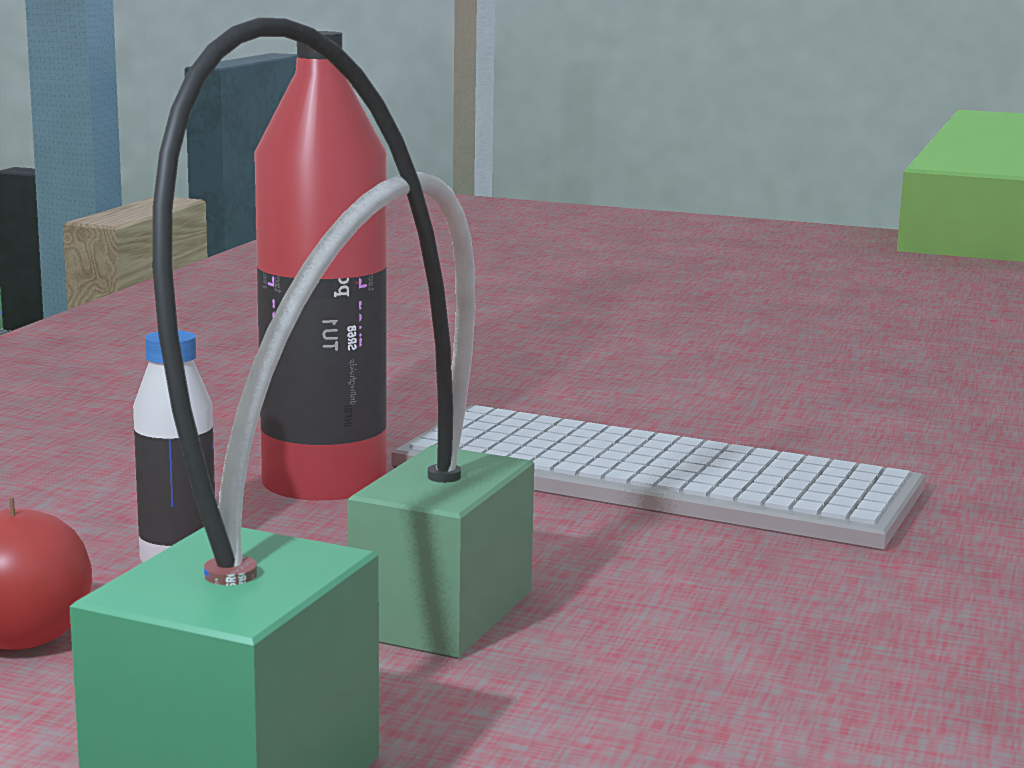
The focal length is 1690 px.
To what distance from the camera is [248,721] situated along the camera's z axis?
0.694 metres

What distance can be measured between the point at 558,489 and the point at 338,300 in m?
0.202

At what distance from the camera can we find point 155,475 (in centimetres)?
101.8

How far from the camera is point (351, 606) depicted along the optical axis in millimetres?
761

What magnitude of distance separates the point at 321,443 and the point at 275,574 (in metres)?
0.397

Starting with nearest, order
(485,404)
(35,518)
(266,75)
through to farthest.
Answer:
1. (35,518)
2. (485,404)
3. (266,75)

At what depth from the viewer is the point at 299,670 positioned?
2.372 feet

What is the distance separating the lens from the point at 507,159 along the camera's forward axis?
4.492 meters

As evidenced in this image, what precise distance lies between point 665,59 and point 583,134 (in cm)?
30.6

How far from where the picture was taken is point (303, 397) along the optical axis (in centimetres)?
113.6

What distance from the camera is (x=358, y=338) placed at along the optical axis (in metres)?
1.134

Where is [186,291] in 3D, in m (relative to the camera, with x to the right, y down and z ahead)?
(-0.338, -0.096, 1.753)

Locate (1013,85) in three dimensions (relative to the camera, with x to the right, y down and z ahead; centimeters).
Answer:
(110.7, -65.9, 372.8)

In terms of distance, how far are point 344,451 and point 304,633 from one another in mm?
432

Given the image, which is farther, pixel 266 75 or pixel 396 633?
pixel 266 75

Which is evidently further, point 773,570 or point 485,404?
point 485,404

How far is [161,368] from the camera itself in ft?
3.312
